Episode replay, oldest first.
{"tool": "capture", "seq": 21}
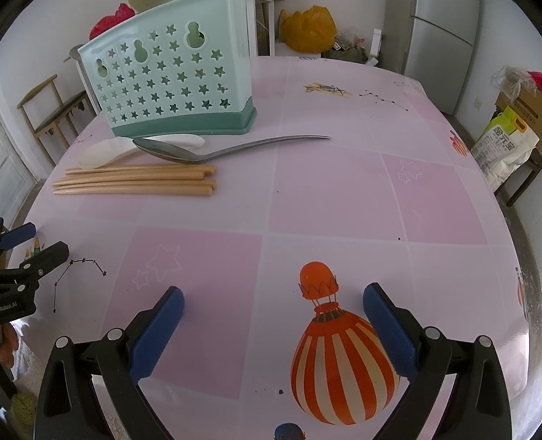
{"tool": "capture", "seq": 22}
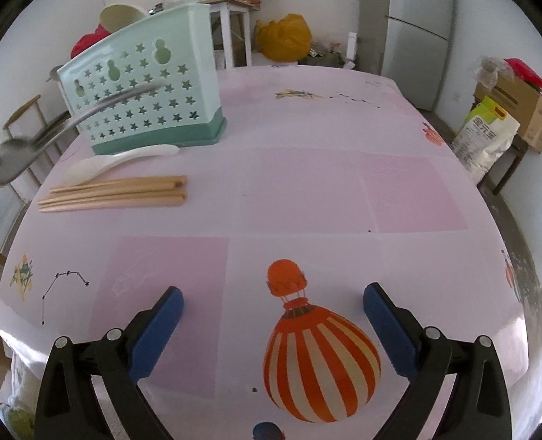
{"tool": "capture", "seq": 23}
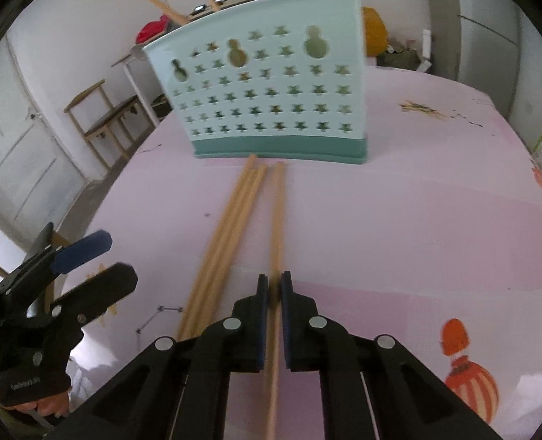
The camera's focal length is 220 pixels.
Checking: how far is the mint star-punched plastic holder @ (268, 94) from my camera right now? 5.9 inches.
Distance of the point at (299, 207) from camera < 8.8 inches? Yep.
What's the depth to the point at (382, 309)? 4.1 inches.
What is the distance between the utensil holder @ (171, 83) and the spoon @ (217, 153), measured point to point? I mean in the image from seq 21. 3.2 inches.
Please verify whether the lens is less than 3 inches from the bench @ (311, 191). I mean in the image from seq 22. Nope.
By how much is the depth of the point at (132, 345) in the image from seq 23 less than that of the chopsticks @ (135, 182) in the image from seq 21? 1.6 inches.
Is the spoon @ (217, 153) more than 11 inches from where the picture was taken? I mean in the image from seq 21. Nope.
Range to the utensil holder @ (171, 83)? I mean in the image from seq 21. 6.1 inches.
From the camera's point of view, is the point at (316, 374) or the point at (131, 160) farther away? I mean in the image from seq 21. The point at (131, 160).
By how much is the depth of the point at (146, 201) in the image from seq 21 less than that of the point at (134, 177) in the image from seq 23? 3.8 inches.
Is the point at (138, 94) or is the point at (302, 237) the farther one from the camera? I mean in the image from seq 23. The point at (138, 94).
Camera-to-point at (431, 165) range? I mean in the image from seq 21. 6.5 inches.
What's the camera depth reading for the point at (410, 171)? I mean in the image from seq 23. 6.2 inches.
